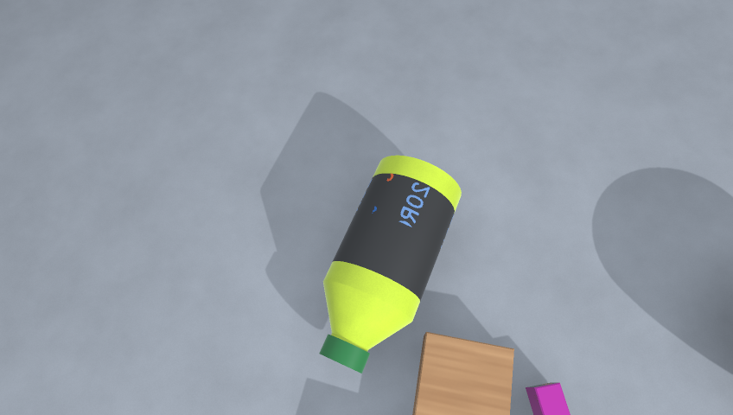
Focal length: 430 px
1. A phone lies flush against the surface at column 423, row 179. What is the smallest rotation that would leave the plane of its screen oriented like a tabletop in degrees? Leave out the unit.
11
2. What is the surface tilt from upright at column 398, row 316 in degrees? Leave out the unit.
28
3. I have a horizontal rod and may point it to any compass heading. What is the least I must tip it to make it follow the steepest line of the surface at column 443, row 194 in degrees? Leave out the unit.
43
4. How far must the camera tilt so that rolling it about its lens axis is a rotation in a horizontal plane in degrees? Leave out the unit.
23
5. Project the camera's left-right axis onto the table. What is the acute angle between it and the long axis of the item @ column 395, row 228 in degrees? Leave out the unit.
66
